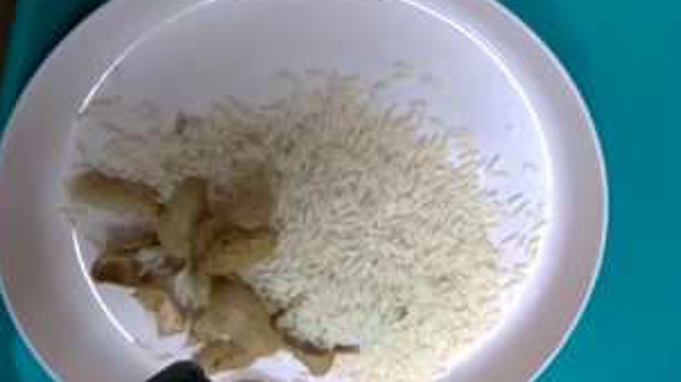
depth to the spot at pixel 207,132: 9.1 in
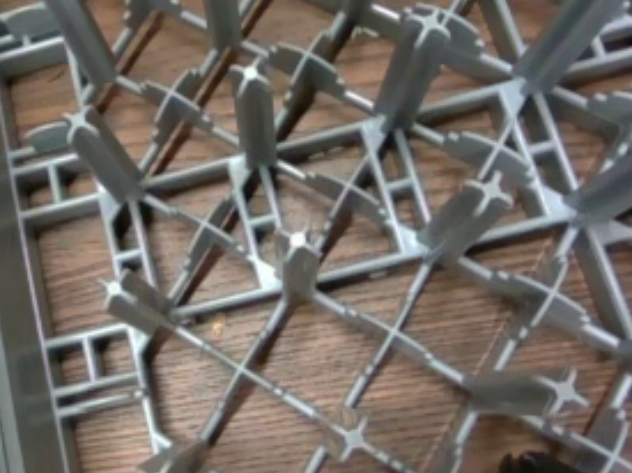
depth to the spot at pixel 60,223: 11.6 in
